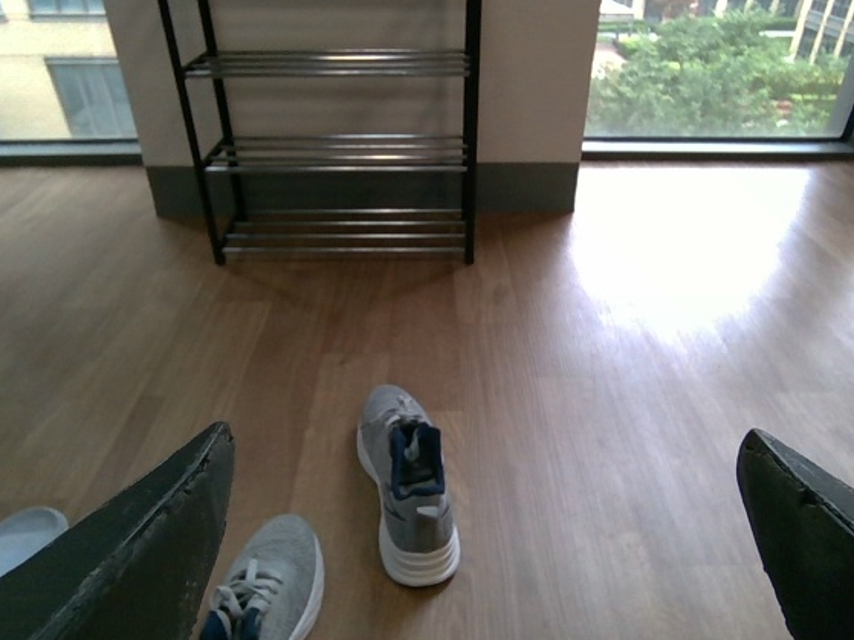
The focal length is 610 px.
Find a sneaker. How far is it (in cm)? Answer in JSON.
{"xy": [397, 442], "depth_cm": 59.3}
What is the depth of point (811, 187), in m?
1.413
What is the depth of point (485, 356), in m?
0.910
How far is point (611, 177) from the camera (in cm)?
146.9
